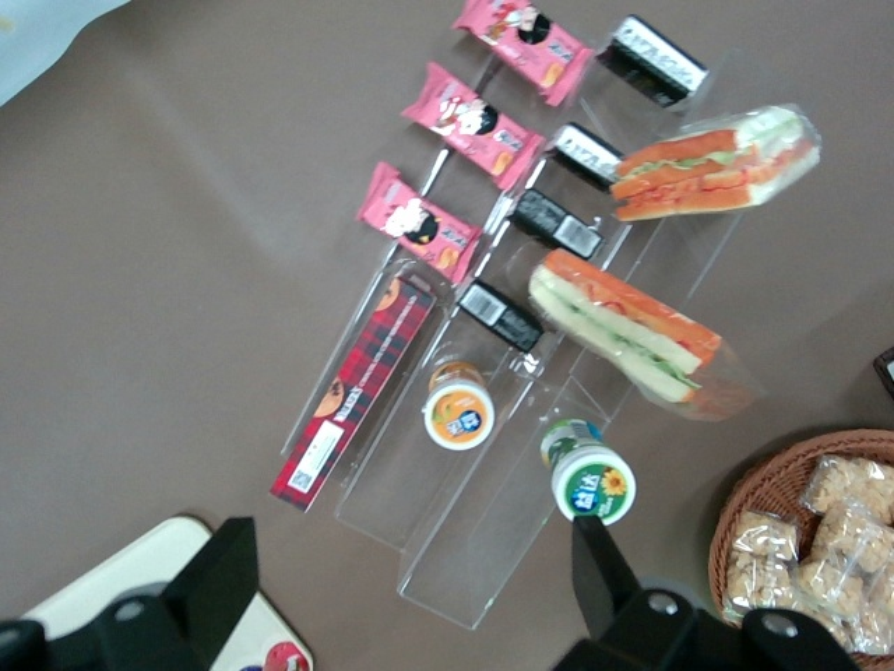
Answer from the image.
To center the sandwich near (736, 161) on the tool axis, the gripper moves 173 mm to the right and 134 mm up.
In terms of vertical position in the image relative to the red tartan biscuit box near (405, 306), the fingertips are further down.
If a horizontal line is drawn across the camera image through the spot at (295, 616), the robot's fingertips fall above it.
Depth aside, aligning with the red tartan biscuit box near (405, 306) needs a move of 33 mm to the left and 38 mm up.
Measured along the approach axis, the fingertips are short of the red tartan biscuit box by 318 mm.
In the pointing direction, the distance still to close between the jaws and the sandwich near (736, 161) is 174 mm.
